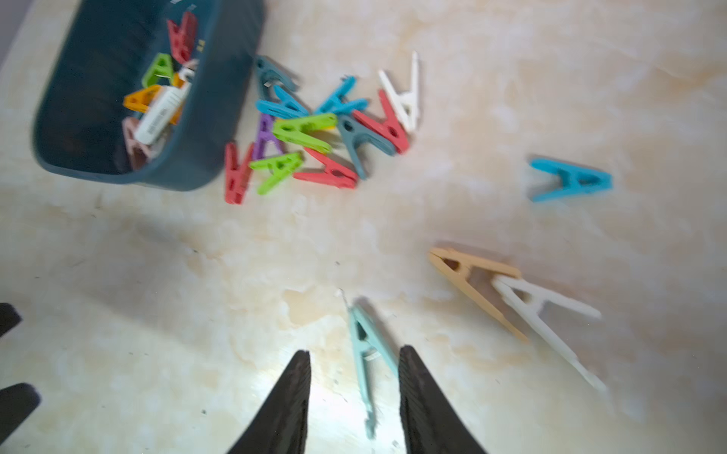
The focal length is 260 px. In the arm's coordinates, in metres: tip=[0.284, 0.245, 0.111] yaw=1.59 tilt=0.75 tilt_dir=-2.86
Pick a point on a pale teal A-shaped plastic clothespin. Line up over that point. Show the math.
Pale teal A-shaped plastic clothespin: at (359, 353)
Spot straight below the gripper: (390, 330)
Offset right in the picture ≈ -0.022 m
Offset up in the picture ≈ -0.015 m
Picture right, in the arm's axes = (cos(yaw), sin(yaw)) = (cos(1.59), sin(1.59)) = (-0.019, 1.000)
Picture up, in the arm's axes = (-sin(yaw), cos(yaw)) = (-1.000, -0.019)
Move = offset right * picture right + offset up * picture up = -0.022 * (-0.019, 1.000) + (-0.015) * (-1.000, -0.019) = (0.015, -0.022) m
Target = tip + move = (0.284, 0.245) + (0.015, -0.022) = (0.299, 0.223) m
Length of the move = sqrt(0.015^2 + (-0.022)^2) = 0.027 m
Lined up before the move (within 0.02 m)? 0.027 >= 0.02, so no
